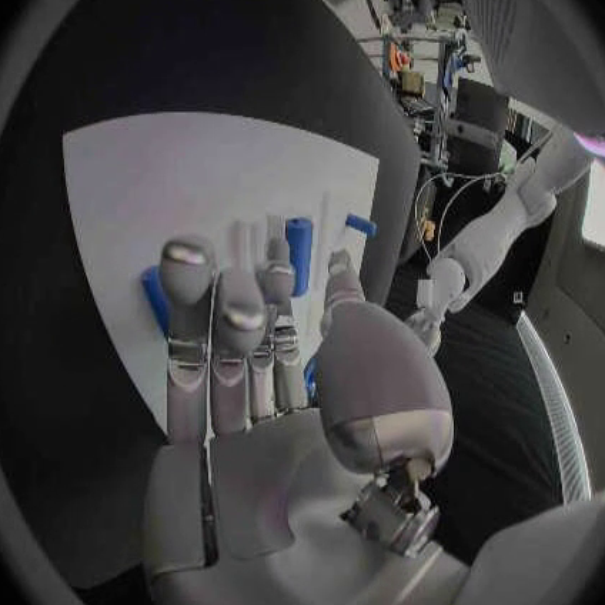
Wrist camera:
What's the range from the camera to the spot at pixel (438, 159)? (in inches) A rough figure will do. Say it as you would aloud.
Thirty-four inches
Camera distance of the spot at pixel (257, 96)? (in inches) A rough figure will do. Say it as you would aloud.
Four inches
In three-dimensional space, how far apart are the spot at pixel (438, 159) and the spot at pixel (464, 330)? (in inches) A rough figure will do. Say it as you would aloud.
Fifty-six inches
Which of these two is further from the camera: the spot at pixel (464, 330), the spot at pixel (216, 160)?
The spot at pixel (464, 330)
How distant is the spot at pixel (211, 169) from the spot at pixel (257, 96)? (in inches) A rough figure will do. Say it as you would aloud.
Two inches
